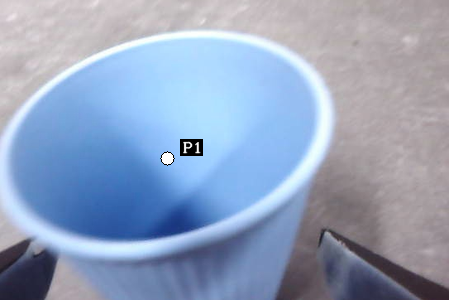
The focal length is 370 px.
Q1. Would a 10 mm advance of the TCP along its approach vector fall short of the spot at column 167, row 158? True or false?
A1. true

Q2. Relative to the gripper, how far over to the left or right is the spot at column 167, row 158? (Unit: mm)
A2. left: 9 mm

